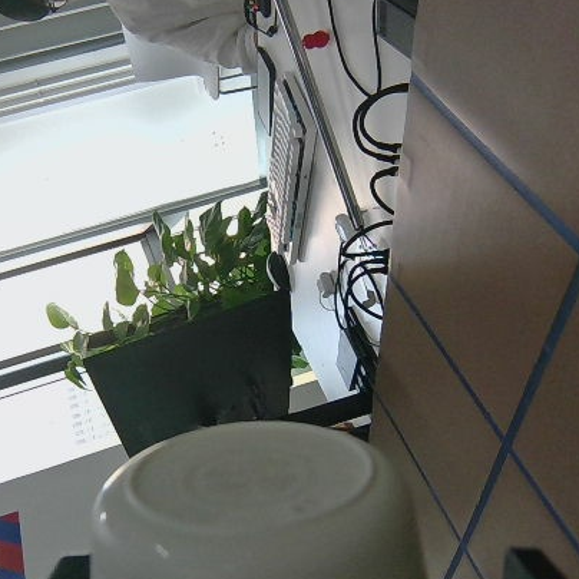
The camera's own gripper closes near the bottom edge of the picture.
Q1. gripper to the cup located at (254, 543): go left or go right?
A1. left

